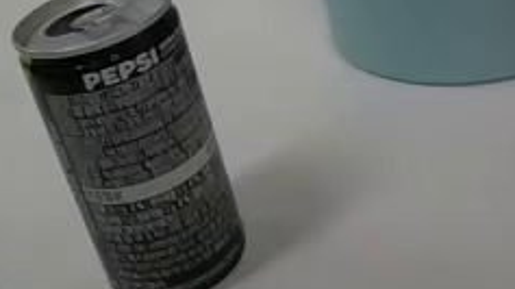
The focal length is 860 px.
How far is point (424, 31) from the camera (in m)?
0.373
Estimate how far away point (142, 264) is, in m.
0.285
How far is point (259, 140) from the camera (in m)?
0.377
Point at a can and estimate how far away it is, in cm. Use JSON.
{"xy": [118, 90], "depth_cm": 25.7}
